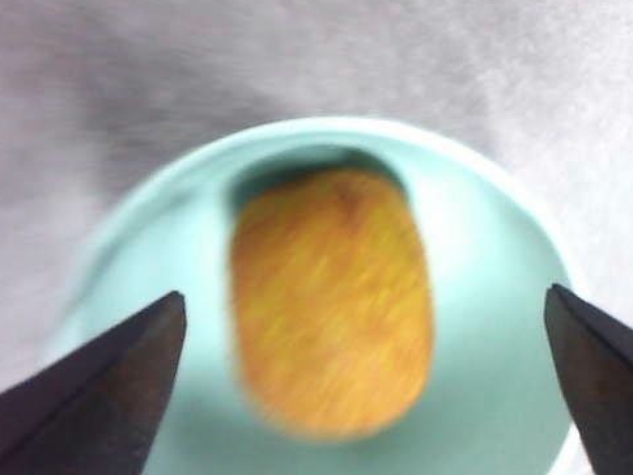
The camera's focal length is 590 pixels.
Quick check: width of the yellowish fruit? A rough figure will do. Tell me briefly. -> Width-wise, the yellowish fruit comes in at 51 mm.
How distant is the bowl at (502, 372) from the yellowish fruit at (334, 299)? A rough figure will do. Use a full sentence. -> A straight line from the yellowish fruit to the bowl would be 82 mm long.
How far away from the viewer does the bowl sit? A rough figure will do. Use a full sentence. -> Along the camera's viewing axis, the bowl is 195 mm out.
